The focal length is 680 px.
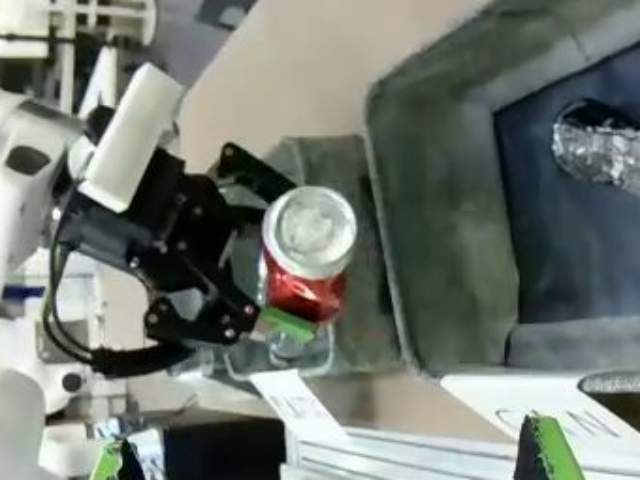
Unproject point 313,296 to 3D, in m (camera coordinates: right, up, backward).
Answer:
(-0.004, -0.033, -0.404)

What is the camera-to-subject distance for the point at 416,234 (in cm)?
50.7

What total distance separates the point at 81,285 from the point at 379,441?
5.41 meters

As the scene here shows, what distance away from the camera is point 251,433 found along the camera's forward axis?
2.10 m

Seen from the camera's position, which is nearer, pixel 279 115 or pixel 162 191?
pixel 162 191

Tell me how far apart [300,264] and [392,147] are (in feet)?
0.52

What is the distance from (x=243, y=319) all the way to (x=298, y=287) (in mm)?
48

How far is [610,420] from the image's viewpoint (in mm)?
346

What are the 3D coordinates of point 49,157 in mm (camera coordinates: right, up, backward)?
(-151, 48, -364)

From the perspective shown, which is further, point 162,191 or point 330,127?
point 330,127

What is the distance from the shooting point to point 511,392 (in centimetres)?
38.9

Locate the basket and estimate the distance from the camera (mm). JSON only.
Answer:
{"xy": [448, 226], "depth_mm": 518}

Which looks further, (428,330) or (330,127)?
(330,127)

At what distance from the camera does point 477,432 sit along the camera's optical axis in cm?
54.2

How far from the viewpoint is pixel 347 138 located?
64.4 centimetres

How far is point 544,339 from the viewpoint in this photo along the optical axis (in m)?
0.46

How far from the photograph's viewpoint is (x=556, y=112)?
45.1 cm

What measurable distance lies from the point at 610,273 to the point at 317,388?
0.39 metres
